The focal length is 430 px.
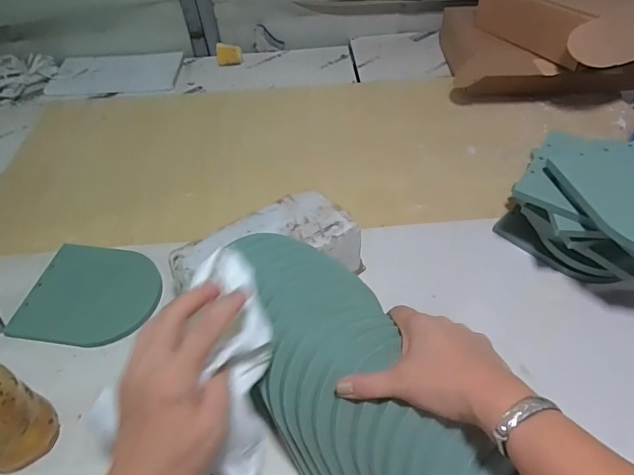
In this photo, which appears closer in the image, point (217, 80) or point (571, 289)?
point (571, 289)

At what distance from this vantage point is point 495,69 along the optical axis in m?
0.764

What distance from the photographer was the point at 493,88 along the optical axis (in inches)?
34.63

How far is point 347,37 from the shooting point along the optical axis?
1104mm

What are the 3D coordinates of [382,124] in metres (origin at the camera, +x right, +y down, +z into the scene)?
(0.124, -0.216, 0.816)

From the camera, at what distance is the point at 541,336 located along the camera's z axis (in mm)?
524

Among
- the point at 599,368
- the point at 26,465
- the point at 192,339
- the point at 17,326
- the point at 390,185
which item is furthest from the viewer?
the point at 390,185

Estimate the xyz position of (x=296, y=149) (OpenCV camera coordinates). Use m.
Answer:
(-0.038, -0.159, 0.773)

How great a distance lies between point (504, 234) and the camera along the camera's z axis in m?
0.621

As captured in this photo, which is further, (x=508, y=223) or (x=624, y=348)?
(x=508, y=223)

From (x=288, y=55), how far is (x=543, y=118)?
1.978 ft

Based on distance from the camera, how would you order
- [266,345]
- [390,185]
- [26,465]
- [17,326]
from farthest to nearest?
[390,185] → [17,326] → [26,465] → [266,345]

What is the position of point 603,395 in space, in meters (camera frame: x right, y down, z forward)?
(0.319, 0.176, 0.474)

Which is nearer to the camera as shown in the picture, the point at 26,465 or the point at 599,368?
the point at 26,465

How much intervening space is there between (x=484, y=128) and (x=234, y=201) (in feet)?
1.609

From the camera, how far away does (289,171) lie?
29.71 inches

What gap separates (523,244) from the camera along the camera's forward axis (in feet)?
1.982

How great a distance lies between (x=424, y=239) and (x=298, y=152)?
28.4 centimetres

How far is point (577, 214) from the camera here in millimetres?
498

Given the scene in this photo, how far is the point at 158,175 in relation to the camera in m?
0.748

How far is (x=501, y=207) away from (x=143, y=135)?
66.6 centimetres

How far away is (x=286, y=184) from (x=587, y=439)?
0.577 meters

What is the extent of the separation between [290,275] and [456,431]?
204mm
